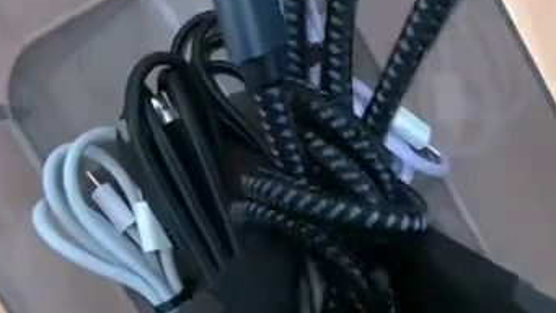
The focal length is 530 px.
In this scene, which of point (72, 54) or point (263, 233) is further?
point (72, 54)

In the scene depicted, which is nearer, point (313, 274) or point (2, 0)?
point (313, 274)

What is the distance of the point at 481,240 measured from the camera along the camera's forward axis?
19.4 centimetres

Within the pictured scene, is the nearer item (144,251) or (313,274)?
(313,274)

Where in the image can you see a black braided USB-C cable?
(330,209)

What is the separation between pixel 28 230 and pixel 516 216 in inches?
7.00

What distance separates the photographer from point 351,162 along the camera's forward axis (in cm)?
9.5

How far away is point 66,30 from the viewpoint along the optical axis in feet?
0.599

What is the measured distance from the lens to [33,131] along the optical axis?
0.608ft

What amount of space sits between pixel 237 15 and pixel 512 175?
0.144 metres

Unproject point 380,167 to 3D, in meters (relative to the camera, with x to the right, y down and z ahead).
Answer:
(0.019, 0.002, 0.095)

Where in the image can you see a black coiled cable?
(183,127)

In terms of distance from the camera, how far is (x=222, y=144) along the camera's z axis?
0.126 metres

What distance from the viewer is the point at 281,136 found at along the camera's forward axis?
0.310 feet

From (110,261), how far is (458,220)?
0.402 feet

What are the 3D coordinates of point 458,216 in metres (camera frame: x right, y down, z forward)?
(0.067, 0.022, 0.193)

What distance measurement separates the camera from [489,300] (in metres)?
0.067

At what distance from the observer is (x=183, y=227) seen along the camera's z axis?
127 millimetres
